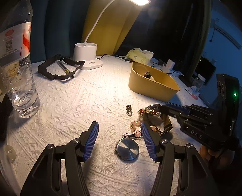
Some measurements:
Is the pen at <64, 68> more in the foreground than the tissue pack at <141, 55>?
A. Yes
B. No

A. Yes

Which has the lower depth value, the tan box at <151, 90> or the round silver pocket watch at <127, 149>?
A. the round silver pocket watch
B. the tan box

A. the round silver pocket watch

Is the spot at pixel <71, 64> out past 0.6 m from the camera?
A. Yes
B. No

B. No

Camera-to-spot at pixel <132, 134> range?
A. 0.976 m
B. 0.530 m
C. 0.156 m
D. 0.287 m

C. 0.156 m

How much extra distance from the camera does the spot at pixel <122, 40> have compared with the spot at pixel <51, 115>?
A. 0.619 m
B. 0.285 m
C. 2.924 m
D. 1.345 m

B. 0.285 m

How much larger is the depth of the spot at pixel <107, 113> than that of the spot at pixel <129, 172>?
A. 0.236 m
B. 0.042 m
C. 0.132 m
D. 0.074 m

D. 0.074 m

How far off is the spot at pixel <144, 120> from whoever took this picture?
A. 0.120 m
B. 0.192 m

B. 0.192 m

